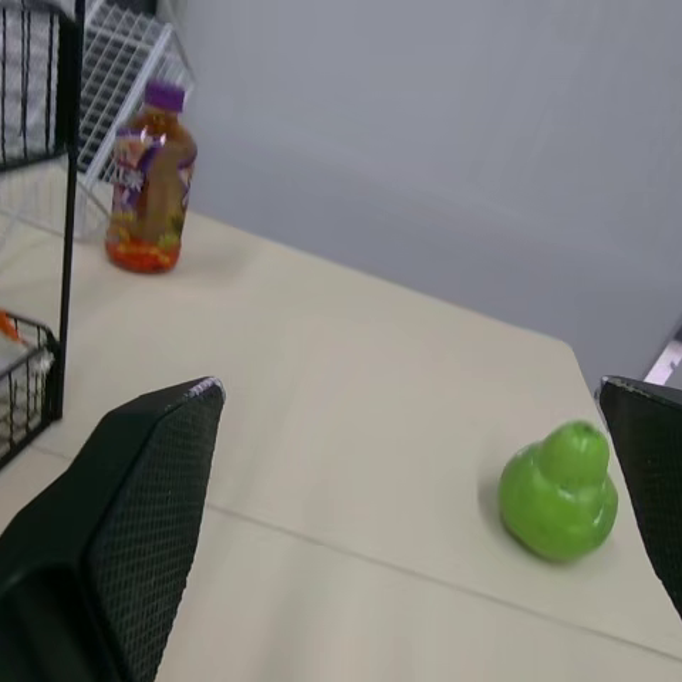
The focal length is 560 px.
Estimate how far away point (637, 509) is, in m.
0.09
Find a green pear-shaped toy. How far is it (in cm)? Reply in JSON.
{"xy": [560, 492], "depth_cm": 30.7}
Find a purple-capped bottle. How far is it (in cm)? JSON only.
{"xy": [148, 178], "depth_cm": 43.0}
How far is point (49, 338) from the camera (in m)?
0.27
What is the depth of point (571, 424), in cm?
31.7
